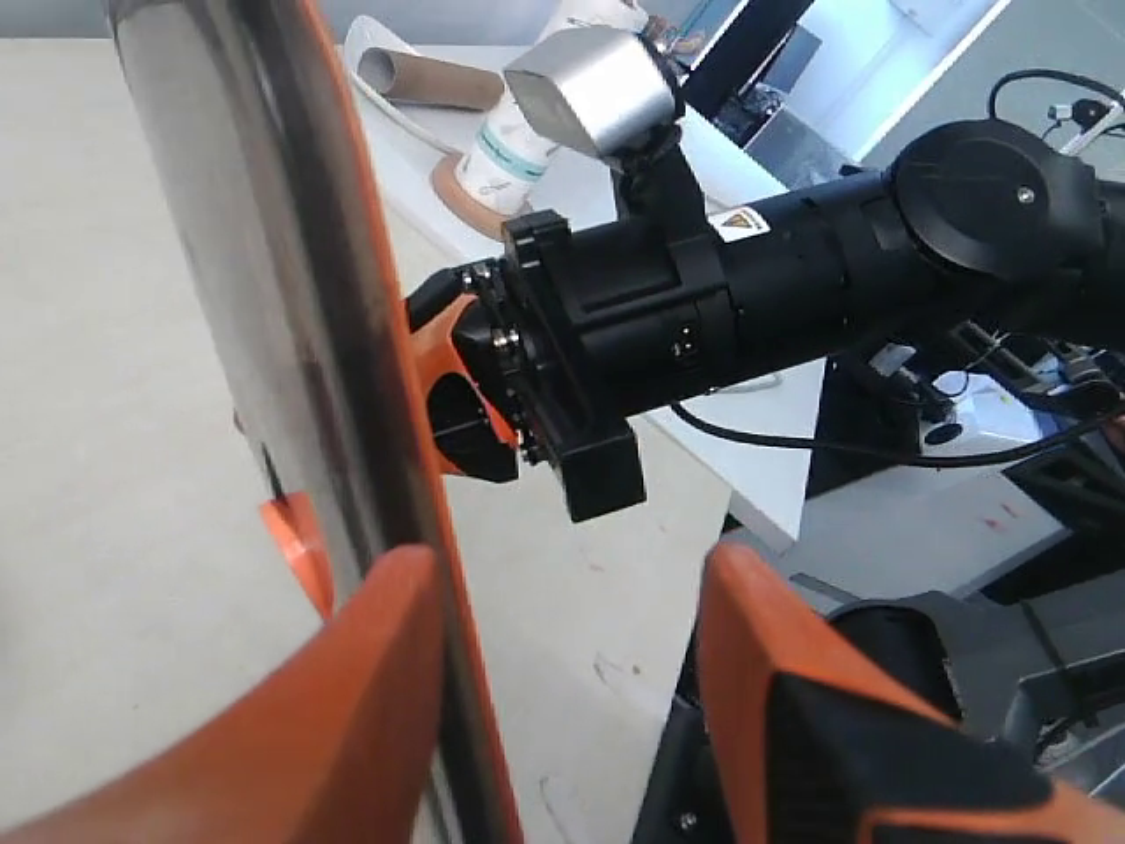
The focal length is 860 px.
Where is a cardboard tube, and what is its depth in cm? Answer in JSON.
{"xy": [405, 78], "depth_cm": 105.4}
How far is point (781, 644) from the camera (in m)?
0.089
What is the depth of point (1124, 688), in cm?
40.9
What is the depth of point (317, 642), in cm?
8.9
